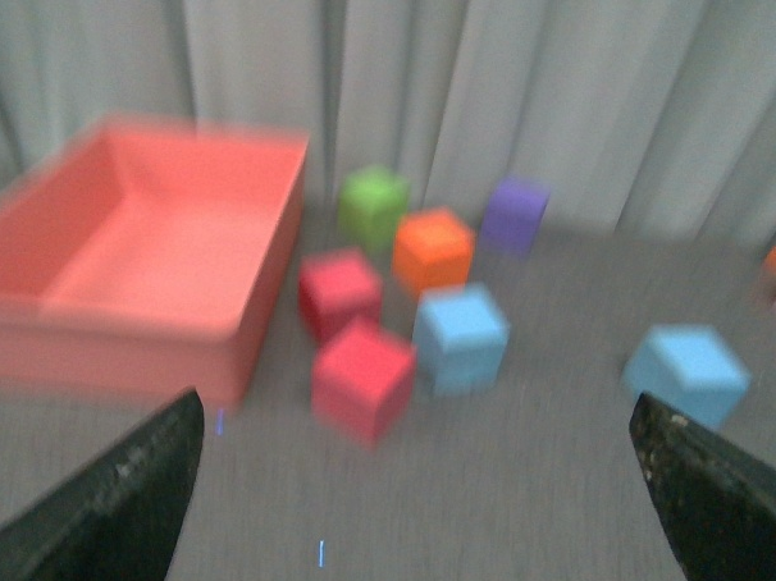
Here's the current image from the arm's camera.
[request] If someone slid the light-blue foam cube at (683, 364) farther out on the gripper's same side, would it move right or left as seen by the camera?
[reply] right
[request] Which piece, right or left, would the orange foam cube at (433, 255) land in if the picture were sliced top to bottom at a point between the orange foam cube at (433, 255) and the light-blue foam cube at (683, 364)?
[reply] left
